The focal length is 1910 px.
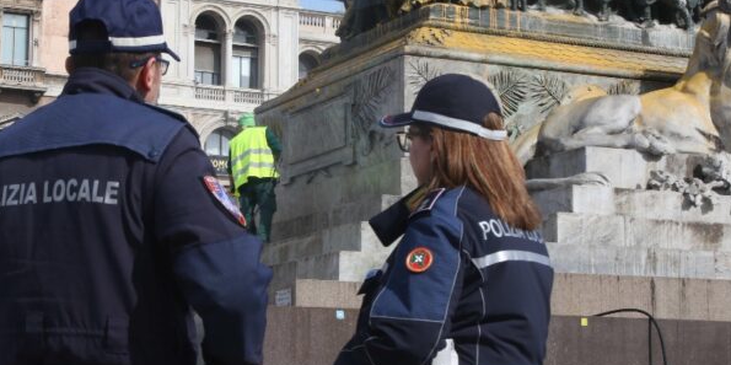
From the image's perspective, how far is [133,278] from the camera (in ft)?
14.6

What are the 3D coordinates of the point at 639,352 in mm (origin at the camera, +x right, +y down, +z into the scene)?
(1556, 963, 10819)

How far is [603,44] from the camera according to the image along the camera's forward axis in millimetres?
14961

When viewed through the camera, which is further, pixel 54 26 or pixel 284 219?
pixel 54 26

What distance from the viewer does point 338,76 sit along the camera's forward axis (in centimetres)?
1509

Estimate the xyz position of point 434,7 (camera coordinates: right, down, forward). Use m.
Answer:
(0.52, -1.32, 14.39)

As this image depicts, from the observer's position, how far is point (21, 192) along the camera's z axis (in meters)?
4.55

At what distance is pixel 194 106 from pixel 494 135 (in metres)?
59.8

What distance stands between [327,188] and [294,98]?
1.21 m

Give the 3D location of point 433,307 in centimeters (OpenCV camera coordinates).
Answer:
(18, 33, 496)

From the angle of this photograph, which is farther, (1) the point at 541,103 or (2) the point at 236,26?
(2) the point at 236,26

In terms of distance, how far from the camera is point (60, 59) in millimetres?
62412

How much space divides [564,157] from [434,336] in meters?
8.21

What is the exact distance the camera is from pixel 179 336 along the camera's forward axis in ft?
14.7

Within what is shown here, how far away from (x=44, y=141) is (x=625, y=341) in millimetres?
6643

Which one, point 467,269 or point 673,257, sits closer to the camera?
point 467,269

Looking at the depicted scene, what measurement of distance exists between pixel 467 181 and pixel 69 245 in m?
1.29

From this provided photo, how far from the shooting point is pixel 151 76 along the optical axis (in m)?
4.77

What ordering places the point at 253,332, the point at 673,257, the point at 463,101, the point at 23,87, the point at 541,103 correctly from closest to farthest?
the point at 253,332
the point at 463,101
the point at 673,257
the point at 541,103
the point at 23,87

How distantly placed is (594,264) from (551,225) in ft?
1.28

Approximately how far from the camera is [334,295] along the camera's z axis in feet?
37.8

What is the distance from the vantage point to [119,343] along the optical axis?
173 inches

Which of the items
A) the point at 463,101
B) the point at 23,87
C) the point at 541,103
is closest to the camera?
the point at 463,101
